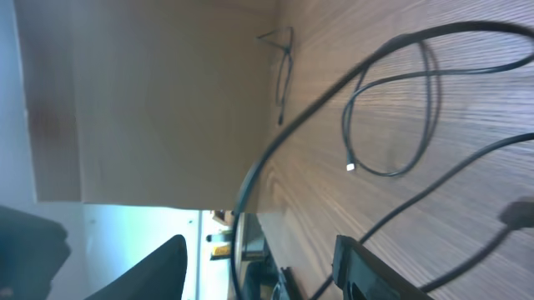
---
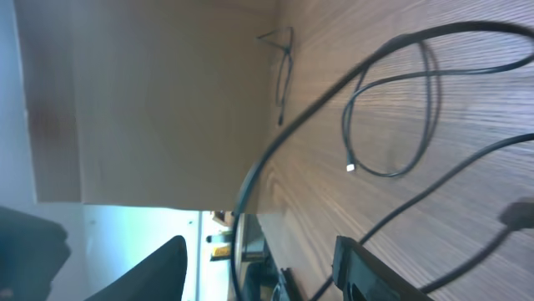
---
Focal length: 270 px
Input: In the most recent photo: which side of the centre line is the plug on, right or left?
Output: right
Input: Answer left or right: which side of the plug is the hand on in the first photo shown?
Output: left
